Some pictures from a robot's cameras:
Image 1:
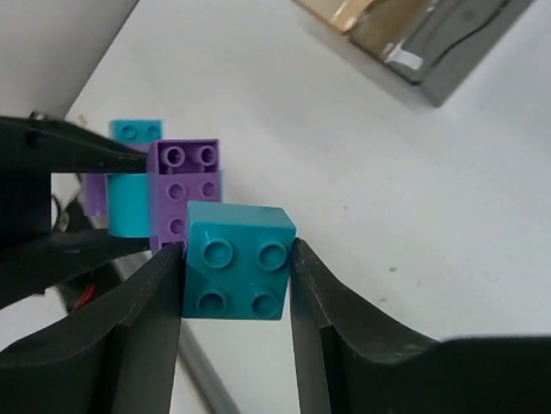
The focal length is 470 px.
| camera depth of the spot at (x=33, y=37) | 27.1 inches. |
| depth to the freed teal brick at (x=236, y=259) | 5.4 inches. |
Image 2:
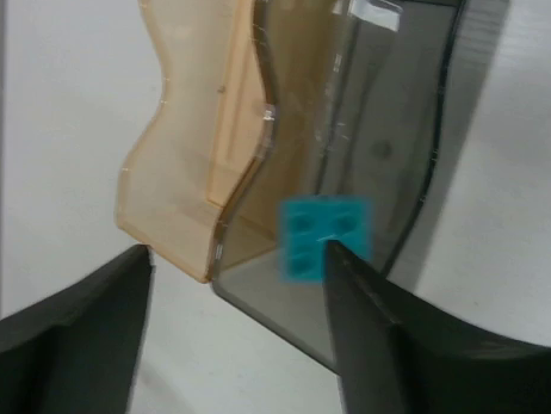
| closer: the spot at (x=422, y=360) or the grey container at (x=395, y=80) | The spot at (x=422, y=360). |
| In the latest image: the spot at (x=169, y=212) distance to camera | 10.9 inches. |
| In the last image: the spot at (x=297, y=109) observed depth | 8.8 inches. |
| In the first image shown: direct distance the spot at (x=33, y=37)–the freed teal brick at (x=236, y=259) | 27.9 inches. |
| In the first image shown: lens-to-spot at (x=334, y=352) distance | 2.8 inches. |
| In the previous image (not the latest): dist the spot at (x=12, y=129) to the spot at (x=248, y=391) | 14.0 inches. |
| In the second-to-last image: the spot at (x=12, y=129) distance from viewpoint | 7.3 inches. |
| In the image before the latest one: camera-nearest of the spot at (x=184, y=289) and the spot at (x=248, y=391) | The spot at (x=184, y=289). |
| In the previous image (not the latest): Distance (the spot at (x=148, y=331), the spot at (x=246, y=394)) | 15.7 inches. |
